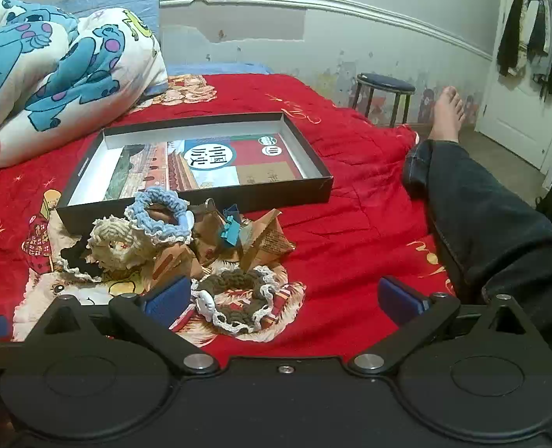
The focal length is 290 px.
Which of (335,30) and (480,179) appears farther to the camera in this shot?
(335,30)

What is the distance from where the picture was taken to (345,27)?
1.308m

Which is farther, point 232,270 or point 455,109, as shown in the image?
point 455,109

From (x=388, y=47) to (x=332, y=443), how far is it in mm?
1971

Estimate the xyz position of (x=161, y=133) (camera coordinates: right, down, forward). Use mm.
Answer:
(-193, -149, 443)

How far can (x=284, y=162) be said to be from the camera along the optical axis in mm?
411

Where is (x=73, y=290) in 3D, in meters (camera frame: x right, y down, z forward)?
(-0.188, 0.065, 0.216)

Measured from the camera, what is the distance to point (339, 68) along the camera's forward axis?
4.796ft

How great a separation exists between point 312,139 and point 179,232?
293 mm

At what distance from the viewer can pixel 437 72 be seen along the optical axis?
174.7cm

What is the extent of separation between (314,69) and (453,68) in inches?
52.73

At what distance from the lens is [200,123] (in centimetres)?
45.5

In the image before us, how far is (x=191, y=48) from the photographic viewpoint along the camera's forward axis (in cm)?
111.7

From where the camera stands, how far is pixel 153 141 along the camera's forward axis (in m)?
0.441

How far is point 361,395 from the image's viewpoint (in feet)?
0.154

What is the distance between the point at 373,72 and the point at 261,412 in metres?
1.897

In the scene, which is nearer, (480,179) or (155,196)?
(155,196)
